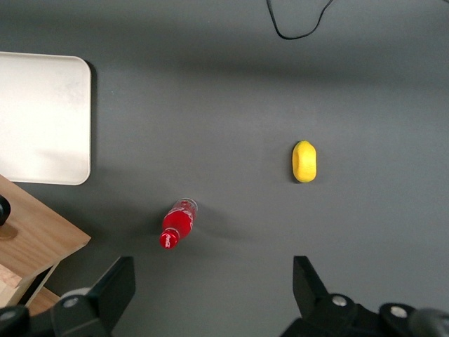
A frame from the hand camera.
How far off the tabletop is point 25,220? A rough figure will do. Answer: about 22 centimeters
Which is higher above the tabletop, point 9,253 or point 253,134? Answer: point 9,253
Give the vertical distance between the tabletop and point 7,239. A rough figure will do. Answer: about 27 centimeters
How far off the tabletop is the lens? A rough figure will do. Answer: about 59 centimeters
